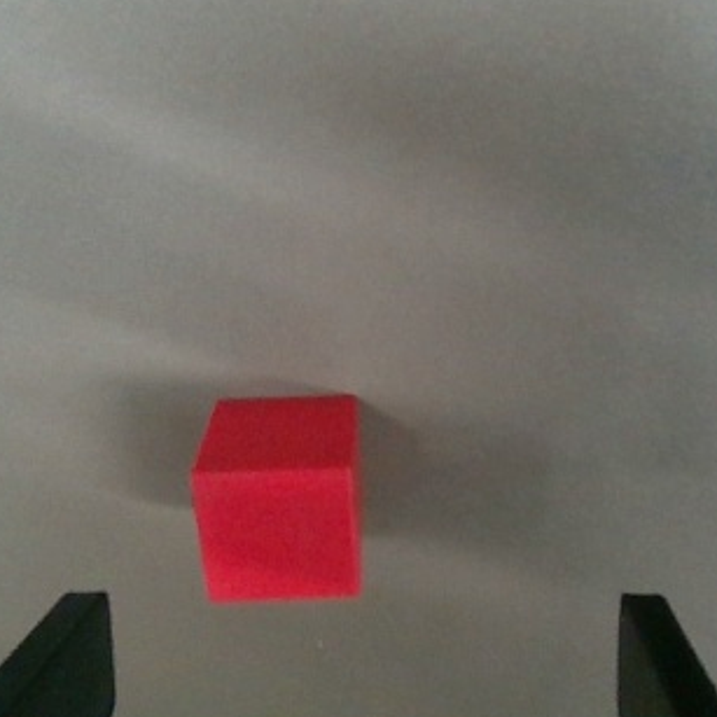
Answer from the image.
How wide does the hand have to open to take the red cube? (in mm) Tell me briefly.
Looks like 36 millimeters.
